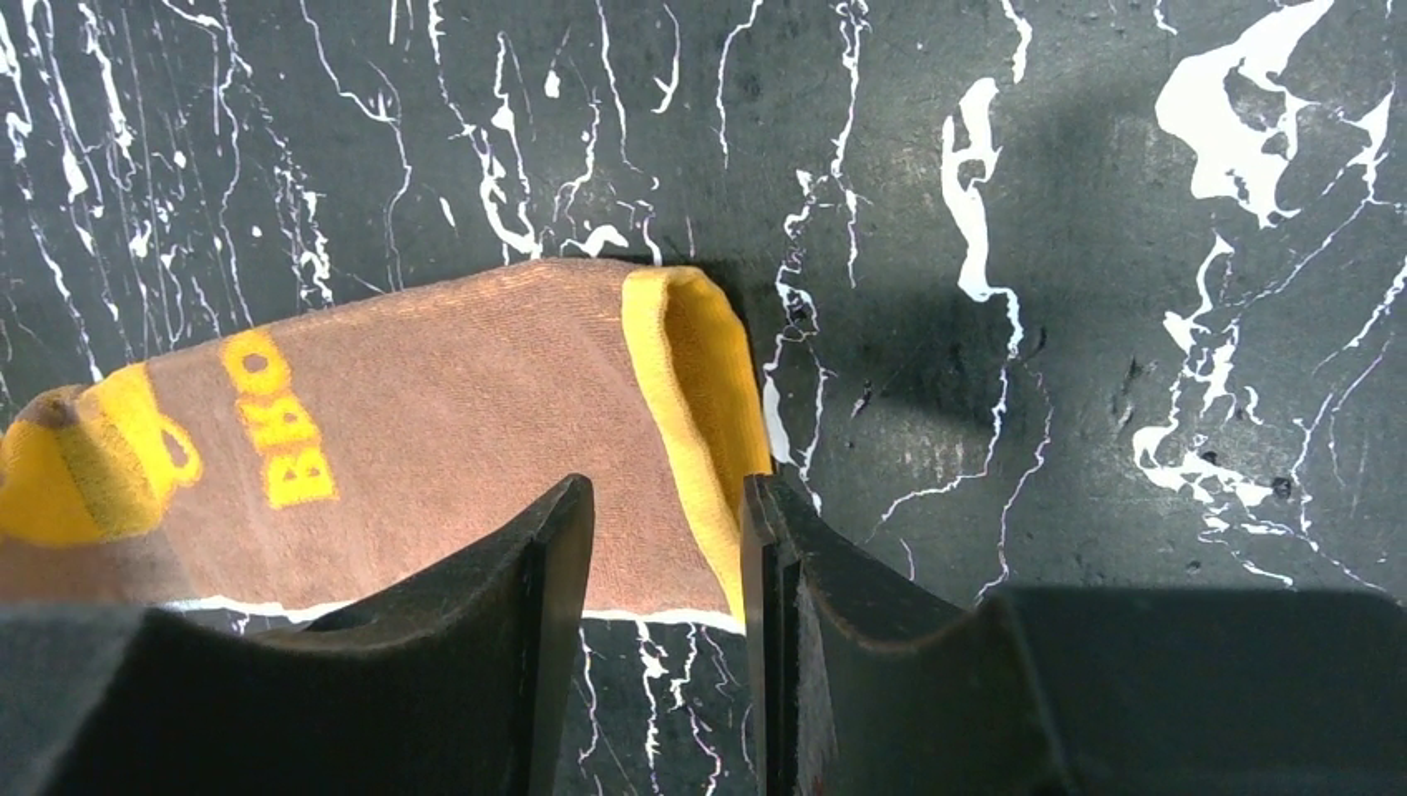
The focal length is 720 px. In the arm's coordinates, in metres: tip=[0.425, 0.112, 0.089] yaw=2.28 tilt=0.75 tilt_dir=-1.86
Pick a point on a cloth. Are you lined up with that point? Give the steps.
Cloth: at (291, 460)
Spot straight below the gripper: (782, 404)
Error right in the image ≈ -0.216 m
Error up in the image ≈ -0.048 m
Image right, in the arm's axes = (cos(yaw), sin(yaw)) = (cos(2.28), sin(2.28)) = (-0.651, 0.759)
Image up, in the arm's axes = (-sin(yaw), cos(yaw)) = (-0.759, -0.651)
Move = error right * image right + error up * image up = -0.216 * (-0.651, 0.759) + (-0.048) * (-0.759, -0.651) = (0.177, -0.133) m
New position = tip + move = (0.425, 0.112) + (0.177, -0.133) = (0.602, -0.021) m
Length of the move = sqrt(0.177^2 + (-0.133)^2) = 0.221 m
Lined up (within 0.02 m)? 0.221 >= 0.02, so no
